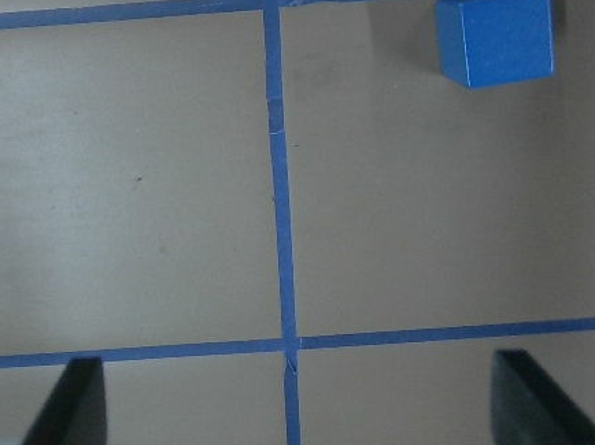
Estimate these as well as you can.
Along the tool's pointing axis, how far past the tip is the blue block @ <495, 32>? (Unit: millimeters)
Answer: Around 197 millimeters
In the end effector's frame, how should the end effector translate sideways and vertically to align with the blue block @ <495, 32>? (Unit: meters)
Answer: 0.122 meters to the right, 0.094 meters up
